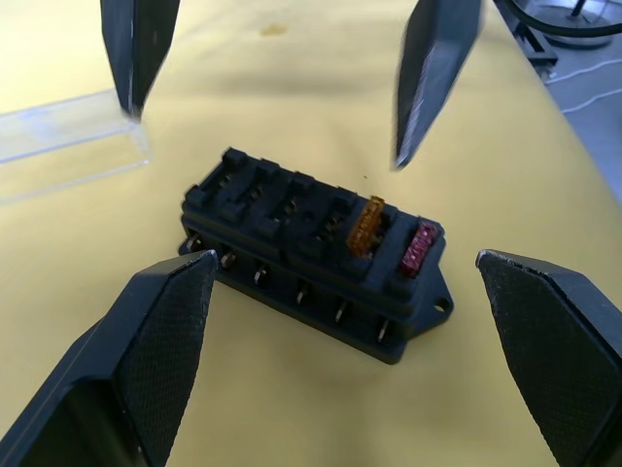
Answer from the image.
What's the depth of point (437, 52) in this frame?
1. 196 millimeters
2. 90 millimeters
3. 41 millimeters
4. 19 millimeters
2.
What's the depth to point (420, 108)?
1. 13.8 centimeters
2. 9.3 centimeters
2.
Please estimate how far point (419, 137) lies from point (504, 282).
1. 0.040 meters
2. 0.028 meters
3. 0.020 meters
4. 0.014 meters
1.
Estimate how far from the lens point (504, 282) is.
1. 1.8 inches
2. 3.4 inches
2.
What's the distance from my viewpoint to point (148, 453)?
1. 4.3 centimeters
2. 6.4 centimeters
2.
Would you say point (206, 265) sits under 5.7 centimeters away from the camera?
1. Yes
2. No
2.
